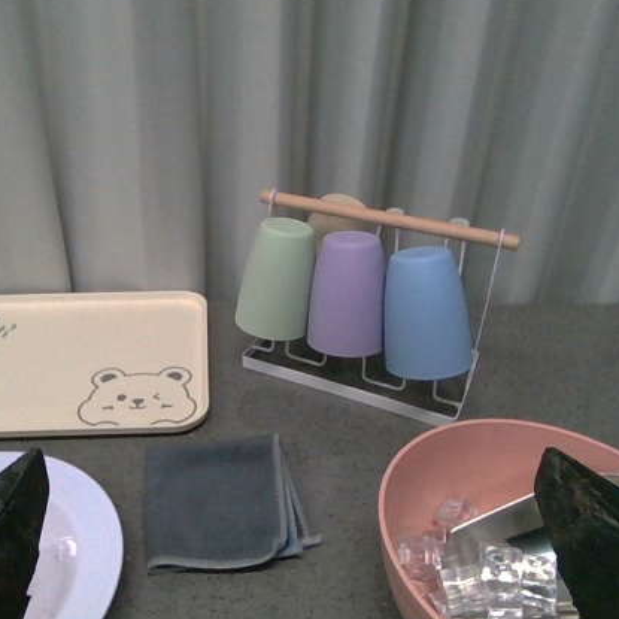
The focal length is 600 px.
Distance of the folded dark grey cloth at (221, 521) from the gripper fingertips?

roughly 38.1 centimeters

